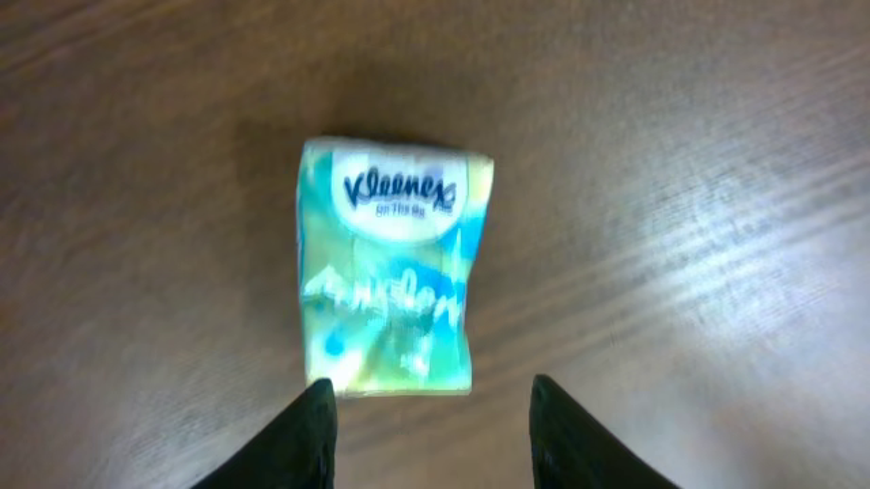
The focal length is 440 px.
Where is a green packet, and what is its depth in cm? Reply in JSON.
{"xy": [390, 198], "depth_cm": 11.6}
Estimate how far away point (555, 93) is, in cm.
14.6
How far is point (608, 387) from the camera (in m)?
0.184
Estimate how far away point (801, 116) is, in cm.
16.3
